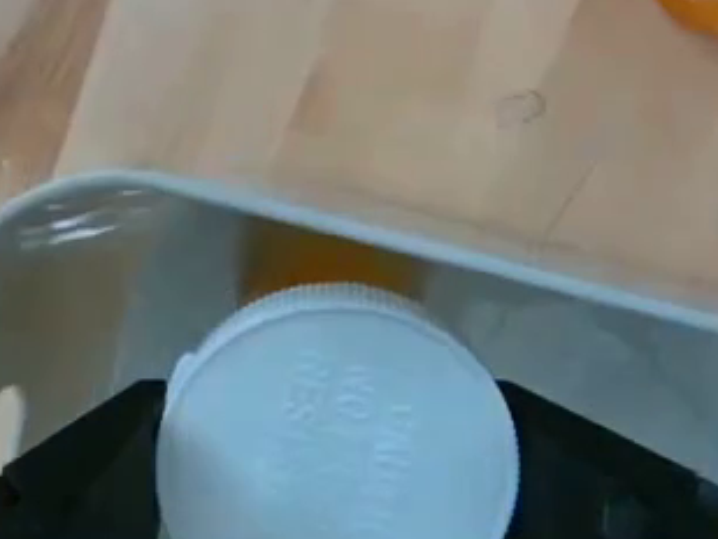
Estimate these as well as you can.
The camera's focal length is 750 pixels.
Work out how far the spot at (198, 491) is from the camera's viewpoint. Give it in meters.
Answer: 0.088
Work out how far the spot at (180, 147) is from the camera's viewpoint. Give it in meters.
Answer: 0.162
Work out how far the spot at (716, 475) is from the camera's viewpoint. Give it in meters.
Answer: 0.179
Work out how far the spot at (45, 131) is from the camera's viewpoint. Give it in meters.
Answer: 0.160
